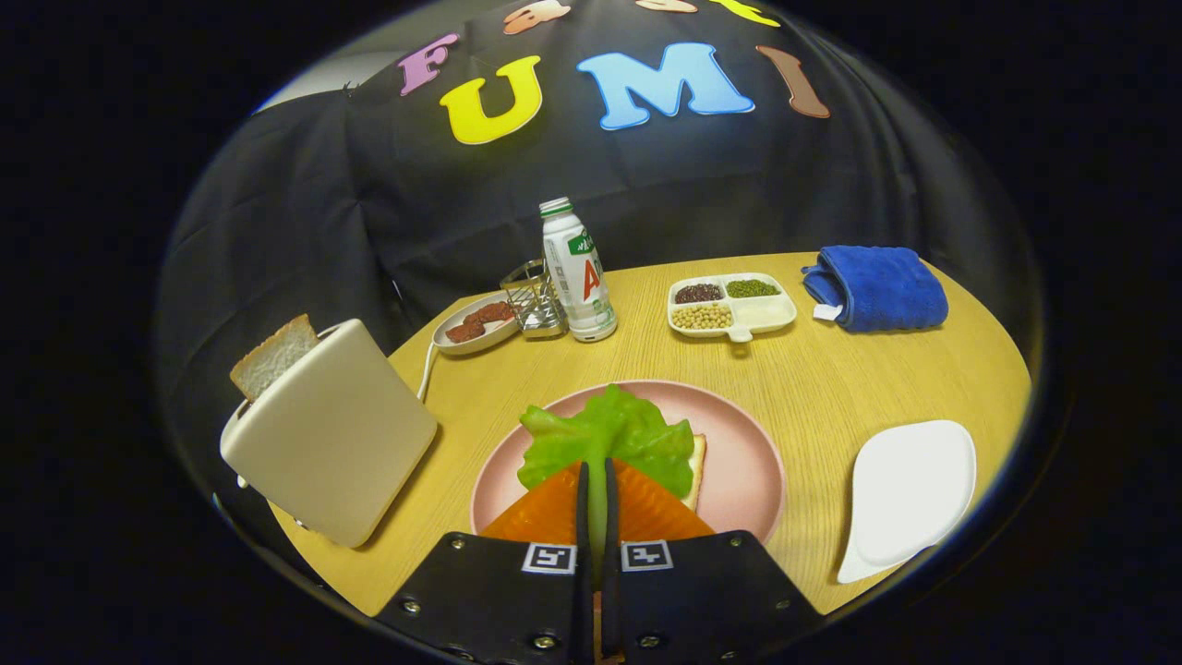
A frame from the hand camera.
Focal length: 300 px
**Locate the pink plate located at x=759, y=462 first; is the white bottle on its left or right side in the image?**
left

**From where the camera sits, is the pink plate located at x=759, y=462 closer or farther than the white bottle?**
closer

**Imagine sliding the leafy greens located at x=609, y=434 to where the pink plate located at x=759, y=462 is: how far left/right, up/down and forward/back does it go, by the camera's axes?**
9.7 centimeters to the right; 3.0 centimeters down; 0.2 centimeters forward

